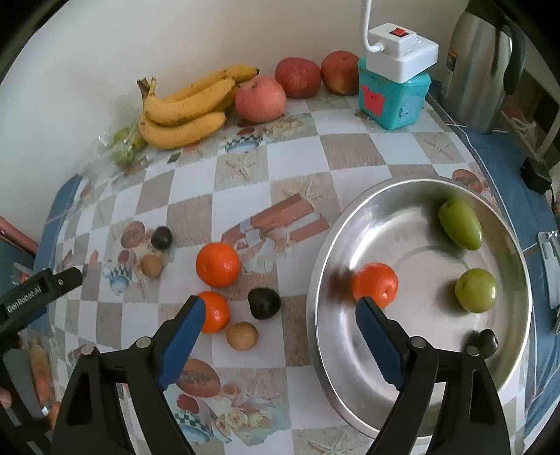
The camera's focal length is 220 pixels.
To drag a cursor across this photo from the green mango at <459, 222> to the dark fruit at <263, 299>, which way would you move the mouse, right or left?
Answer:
left
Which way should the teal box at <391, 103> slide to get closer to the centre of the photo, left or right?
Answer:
left
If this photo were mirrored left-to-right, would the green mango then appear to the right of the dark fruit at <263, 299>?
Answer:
no
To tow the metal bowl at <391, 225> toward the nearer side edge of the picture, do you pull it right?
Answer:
yes
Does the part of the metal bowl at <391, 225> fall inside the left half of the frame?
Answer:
no
